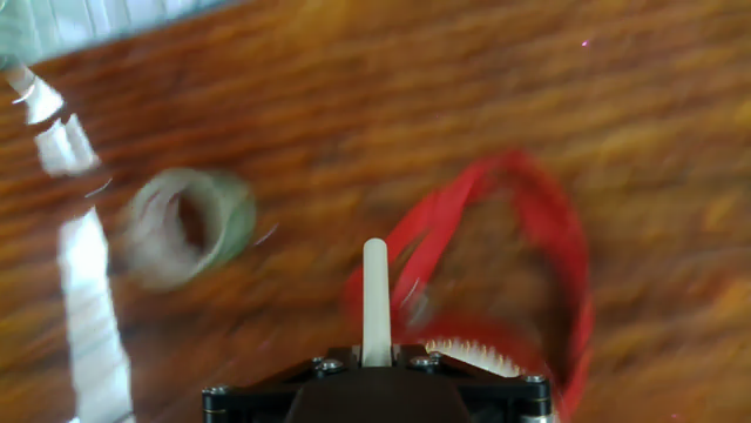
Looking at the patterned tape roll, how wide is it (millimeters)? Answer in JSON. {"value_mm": 127}
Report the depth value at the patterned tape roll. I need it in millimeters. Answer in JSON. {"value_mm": 491}
